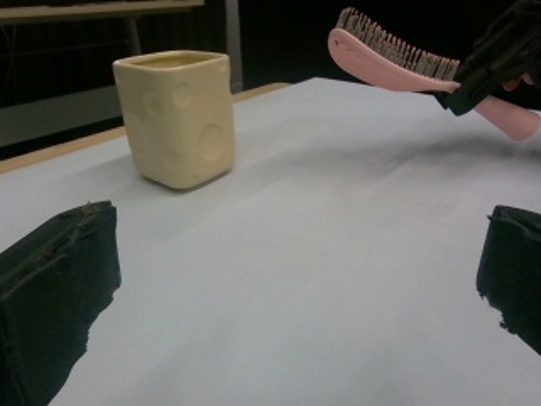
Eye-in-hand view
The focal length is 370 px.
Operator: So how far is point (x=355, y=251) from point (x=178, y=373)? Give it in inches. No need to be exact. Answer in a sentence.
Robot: Measured in 3D, the distance from point (x=355, y=251) to point (x=178, y=373) is 6 inches.
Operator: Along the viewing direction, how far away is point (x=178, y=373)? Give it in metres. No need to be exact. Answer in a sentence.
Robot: The distance from the camera to point (x=178, y=373) is 0.18 metres.
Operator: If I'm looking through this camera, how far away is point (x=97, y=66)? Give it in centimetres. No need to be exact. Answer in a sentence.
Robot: In camera coordinates, point (x=97, y=66) has a depth of 172 centimetres.
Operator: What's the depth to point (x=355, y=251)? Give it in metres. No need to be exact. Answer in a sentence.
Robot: From the viewpoint of this photo, point (x=355, y=251) is 0.26 metres away.
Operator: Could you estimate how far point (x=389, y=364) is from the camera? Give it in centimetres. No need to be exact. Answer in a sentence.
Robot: The depth of point (x=389, y=364) is 18 centimetres.
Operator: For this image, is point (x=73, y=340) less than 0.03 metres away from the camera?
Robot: Nope.
